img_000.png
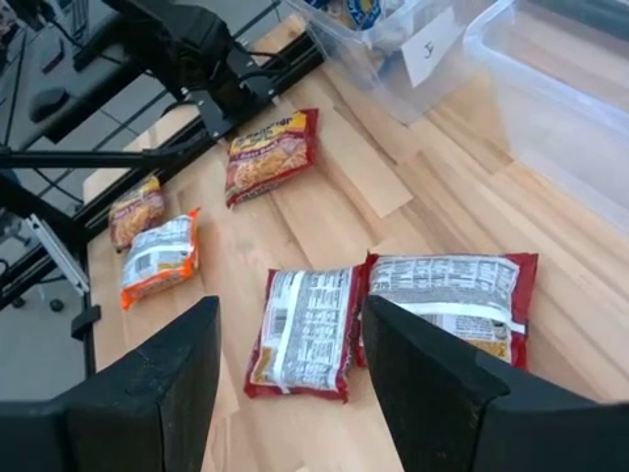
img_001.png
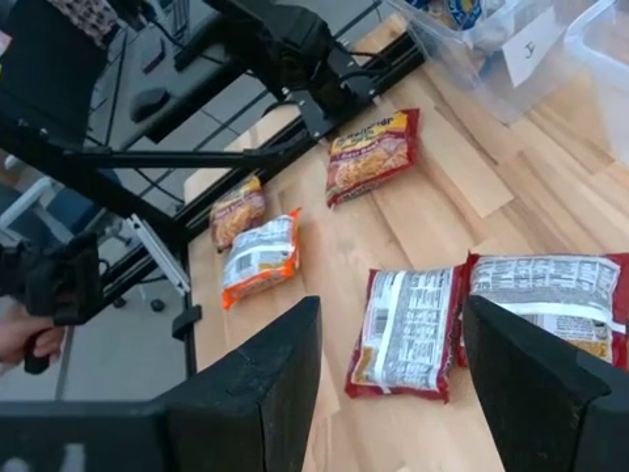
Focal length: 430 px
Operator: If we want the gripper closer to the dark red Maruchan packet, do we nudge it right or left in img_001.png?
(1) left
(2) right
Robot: 2
